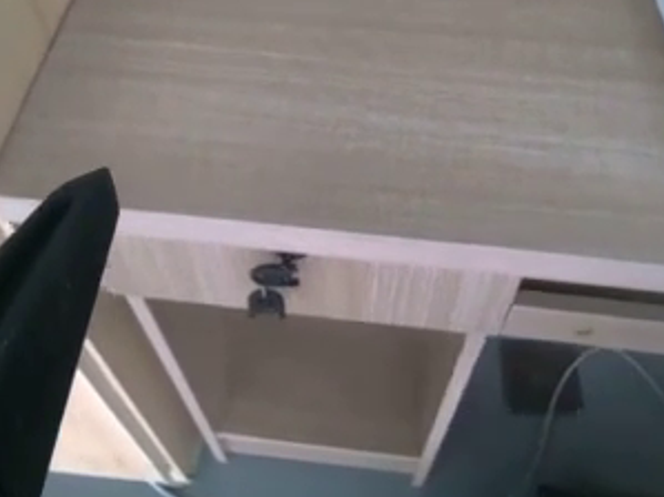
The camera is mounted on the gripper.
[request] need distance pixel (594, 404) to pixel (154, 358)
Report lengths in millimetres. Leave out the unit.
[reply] 657
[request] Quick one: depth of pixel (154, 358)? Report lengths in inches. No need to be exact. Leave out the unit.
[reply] 29
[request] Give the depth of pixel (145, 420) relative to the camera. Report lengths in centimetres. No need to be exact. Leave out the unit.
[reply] 78
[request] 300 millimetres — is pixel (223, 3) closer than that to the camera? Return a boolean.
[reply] False
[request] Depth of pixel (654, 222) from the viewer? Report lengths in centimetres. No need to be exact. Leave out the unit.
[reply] 41
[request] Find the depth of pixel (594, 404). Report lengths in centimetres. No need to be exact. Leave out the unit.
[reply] 108
